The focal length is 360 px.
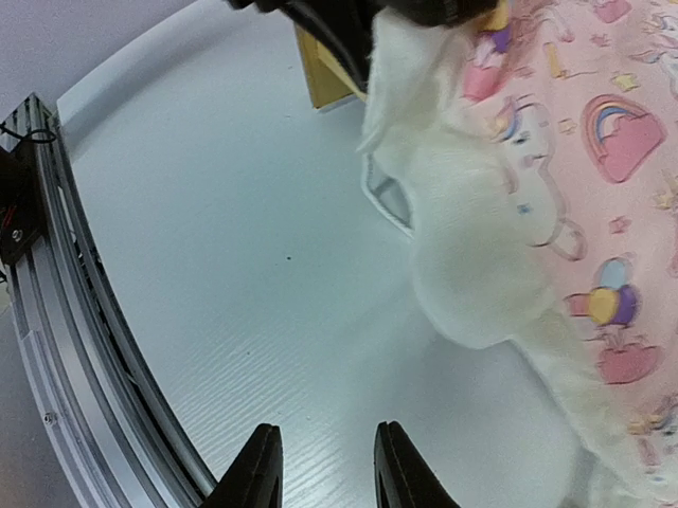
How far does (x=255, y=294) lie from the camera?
0.821ft

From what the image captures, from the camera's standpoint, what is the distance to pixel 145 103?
1.180 feet

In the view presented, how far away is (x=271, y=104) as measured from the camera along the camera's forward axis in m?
0.322

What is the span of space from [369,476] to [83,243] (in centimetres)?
31.5

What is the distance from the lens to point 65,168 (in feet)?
1.130

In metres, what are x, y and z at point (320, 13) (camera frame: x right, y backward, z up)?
(-0.005, -0.138, 0.108)

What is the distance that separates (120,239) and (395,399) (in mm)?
262

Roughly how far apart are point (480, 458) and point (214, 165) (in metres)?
0.304

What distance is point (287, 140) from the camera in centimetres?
30.1

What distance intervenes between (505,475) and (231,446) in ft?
0.582

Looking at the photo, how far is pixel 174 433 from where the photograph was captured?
21.9 centimetres

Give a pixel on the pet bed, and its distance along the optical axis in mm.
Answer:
(323, 74), 273 mm

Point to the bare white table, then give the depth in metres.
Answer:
(212,265), 0.264 metres

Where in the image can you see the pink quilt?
[551,159]

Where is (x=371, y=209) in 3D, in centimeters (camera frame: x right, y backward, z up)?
(2.9, -26.3, 3.3)

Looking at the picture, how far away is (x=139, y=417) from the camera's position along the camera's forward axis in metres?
0.222

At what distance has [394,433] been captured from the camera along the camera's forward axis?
0.084 metres

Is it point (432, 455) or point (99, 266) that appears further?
point (99, 266)

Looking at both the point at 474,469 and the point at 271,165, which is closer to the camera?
the point at 474,469

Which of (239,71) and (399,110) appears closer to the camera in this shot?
(399,110)
